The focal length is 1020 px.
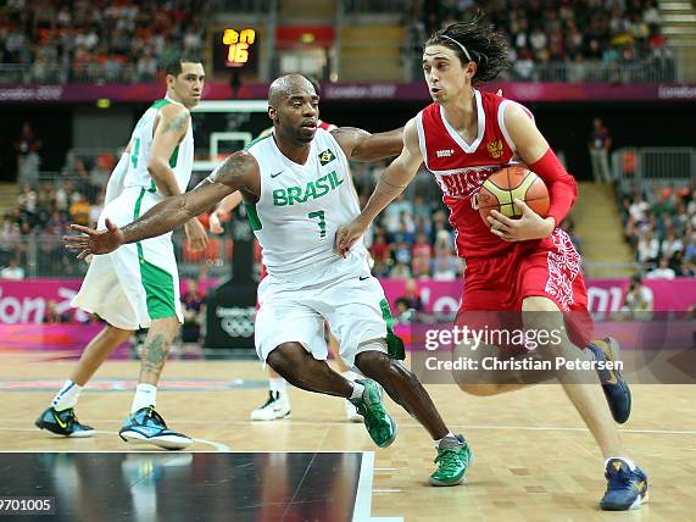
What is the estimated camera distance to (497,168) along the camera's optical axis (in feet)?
17.0

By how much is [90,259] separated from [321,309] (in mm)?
2301

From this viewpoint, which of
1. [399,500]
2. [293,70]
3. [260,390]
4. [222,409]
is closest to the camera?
[399,500]

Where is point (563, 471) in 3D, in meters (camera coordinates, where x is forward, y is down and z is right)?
(5.41, 1.11, 1.14)

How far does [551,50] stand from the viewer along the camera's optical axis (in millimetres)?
25678

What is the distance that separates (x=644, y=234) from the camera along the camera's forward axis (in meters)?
20.0

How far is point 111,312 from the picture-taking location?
688 centimetres

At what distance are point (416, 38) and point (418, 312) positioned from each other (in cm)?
1169

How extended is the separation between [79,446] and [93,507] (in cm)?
202

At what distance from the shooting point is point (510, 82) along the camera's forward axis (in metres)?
24.4

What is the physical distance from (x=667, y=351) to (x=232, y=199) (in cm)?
908

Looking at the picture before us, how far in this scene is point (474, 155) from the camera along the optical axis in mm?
5182

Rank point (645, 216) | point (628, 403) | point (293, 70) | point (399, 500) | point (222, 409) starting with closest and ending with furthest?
1. point (399, 500)
2. point (628, 403)
3. point (222, 409)
4. point (645, 216)
5. point (293, 70)

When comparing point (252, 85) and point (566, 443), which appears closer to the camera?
point (566, 443)

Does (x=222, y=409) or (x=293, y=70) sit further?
(x=293, y=70)

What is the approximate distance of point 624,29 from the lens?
25764 mm

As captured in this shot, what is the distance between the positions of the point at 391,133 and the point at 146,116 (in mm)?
2082

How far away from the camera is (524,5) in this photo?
2729cm

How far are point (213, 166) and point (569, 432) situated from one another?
29.3ft

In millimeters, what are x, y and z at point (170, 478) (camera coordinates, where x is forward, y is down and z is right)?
(5195, 1104, -903)

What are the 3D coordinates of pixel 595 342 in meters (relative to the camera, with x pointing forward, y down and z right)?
(5.86, 0.46, 1.41)

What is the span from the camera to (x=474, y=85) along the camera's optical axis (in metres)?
5.48
